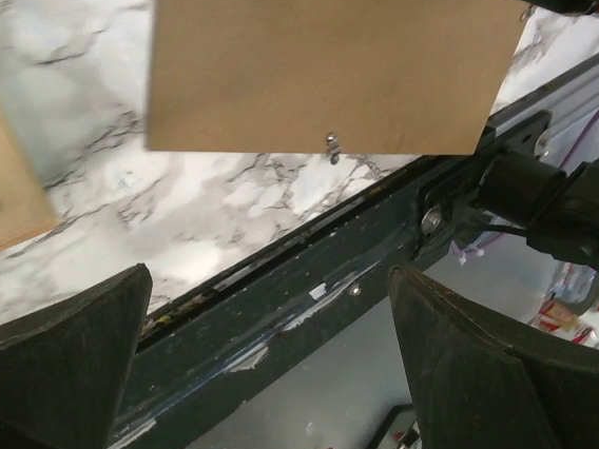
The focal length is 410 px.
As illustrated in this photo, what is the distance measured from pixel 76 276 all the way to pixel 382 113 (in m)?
0.213

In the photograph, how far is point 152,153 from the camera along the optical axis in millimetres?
200

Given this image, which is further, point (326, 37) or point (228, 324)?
point (228, 324)

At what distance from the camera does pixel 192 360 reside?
291 millimetres

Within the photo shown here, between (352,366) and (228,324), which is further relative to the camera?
(352,366)

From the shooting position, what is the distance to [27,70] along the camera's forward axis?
0.153m

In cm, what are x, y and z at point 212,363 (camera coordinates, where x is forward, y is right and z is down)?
(30.4, -6.5, 10.3)

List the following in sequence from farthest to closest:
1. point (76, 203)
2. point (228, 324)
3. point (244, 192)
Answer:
1. point (228, 324)
2. point (244, 192)
3. point (76, 203)

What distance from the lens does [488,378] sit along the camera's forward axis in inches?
3.07

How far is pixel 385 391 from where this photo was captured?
549 millimetres

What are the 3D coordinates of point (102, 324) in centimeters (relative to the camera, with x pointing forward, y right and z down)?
(10.7, -5.2, 2.6)

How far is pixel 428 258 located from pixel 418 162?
0.417 ft

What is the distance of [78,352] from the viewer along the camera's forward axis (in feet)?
0.312

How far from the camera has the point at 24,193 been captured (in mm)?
154

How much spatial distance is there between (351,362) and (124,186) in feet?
1.072

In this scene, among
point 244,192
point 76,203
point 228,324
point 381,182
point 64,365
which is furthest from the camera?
point 381,182

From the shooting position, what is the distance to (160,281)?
9.43 inches

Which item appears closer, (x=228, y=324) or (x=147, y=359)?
(x=147, y=359)

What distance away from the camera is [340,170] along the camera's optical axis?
290 mm

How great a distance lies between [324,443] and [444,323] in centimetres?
47.6

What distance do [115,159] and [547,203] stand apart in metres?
0.346

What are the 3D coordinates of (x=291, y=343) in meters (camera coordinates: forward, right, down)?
(0.352, -0.007, 0.101)

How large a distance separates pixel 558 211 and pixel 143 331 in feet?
1.073
